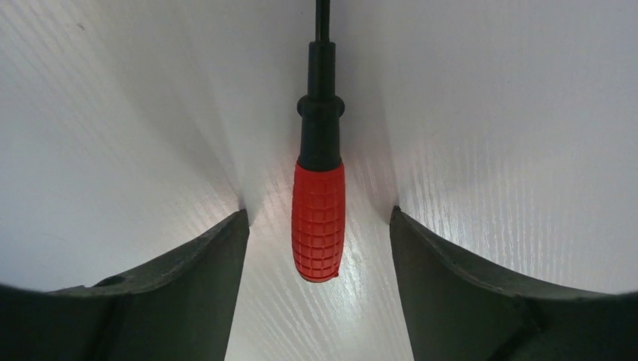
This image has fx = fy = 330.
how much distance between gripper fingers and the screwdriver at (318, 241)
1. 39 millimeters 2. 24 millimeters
2. 24 millimeters
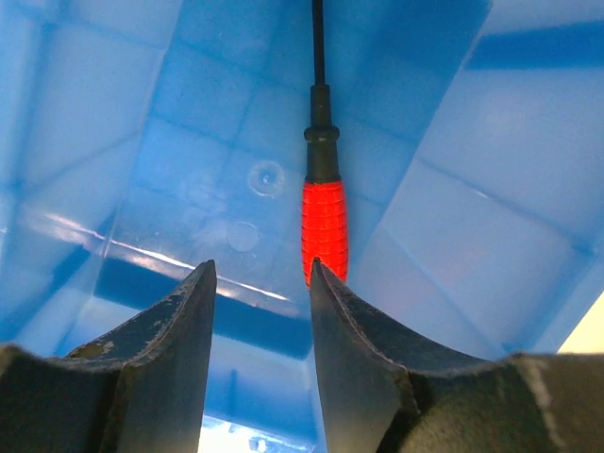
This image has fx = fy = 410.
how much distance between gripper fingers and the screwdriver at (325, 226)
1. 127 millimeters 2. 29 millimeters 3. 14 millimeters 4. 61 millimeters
4. 61 millimeters
